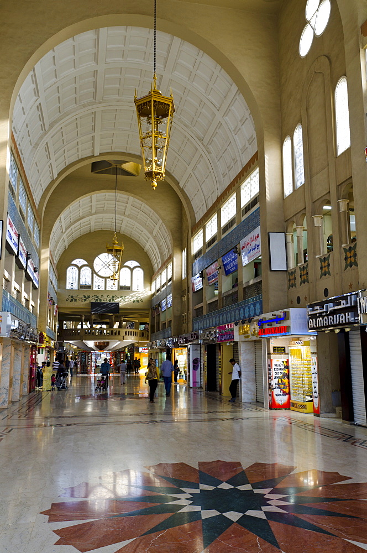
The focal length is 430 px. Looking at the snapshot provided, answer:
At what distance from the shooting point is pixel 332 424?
928 centimetres

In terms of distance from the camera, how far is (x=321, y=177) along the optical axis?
10898mm

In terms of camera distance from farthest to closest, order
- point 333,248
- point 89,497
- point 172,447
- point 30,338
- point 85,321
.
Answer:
point 85,321 → point 30,338 → point 333,248 → point 172,447 → point 89,497

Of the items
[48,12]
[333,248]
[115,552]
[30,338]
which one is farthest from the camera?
[30,338]

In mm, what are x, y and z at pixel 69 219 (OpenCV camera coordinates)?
(-8006, -4032, 30625)

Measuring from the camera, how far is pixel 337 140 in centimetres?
1027

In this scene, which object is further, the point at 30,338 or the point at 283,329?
the point at 30,338

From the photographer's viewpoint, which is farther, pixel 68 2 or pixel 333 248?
pixel 68 2

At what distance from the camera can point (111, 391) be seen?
19.2 m

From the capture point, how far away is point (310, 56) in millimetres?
11789

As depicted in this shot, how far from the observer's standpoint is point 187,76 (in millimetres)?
16219

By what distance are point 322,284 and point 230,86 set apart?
8330 millimetres

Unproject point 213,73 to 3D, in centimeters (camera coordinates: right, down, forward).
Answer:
(105, -716, 1536)

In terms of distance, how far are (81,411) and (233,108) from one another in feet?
37.4

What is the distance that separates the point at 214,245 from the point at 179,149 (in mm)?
5266

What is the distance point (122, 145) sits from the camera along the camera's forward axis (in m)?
22.3

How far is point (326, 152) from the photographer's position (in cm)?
1074

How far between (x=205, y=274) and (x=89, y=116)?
28.6 feet

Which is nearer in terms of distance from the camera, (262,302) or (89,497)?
(89,497)

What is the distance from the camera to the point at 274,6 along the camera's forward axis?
13.9 metres

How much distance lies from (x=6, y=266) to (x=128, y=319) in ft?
116

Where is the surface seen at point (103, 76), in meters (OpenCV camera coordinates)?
(-3.05, -7.59, 16.45)

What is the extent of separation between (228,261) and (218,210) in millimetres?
2732
